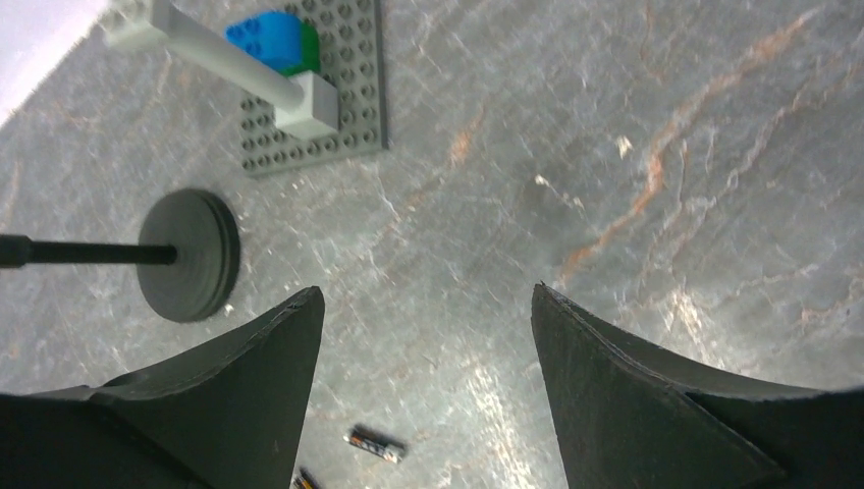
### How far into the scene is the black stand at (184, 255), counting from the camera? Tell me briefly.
Looks like 35.8 cm.

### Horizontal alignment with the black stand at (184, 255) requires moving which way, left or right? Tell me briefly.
For the black stand at (184, 255), it's left.

